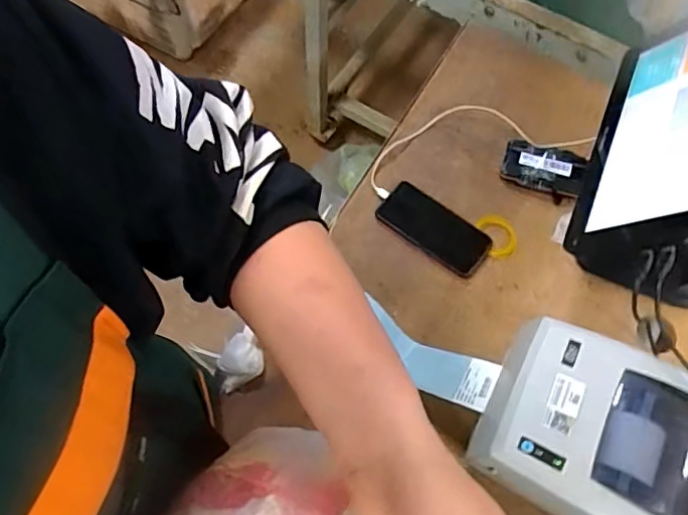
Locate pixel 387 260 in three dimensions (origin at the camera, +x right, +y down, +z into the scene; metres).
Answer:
(0.062, 0.004, 0.806)

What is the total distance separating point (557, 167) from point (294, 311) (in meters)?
0.607

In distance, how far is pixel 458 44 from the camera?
0.955 m

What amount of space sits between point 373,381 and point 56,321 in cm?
16.8

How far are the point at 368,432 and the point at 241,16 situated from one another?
1767 mm

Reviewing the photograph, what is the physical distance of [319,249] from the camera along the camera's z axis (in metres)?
0.383

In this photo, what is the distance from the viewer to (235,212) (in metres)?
0.370

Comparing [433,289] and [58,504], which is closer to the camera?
[58,504]

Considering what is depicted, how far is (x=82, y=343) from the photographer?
0.292m

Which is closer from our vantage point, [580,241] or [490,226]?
[580,241]

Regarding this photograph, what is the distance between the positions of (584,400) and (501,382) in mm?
113

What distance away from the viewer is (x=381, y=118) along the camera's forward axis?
154.8 cm

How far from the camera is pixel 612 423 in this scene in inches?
23.56

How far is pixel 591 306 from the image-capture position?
2.570 feet

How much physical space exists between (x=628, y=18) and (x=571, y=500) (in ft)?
2.672

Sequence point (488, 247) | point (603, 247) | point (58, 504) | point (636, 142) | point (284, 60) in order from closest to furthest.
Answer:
point (58, 504)
point (603, 247)
point (636, 142)
point (488, 247)
point (284, 60)

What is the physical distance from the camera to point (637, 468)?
585 millimetres

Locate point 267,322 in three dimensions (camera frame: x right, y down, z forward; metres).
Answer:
(-0.051, 0.043, 0.375)

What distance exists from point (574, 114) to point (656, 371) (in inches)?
16.98

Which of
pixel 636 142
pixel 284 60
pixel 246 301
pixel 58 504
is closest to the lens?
pixel 58 504

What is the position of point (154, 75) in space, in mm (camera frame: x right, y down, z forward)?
(-112, -107, 335)

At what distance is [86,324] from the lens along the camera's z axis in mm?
294

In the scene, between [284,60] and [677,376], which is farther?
[284,60]
